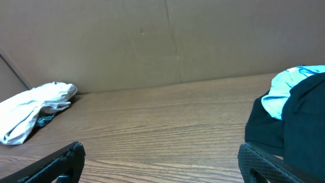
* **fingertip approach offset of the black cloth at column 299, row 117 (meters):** 0.193
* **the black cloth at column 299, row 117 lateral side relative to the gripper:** right
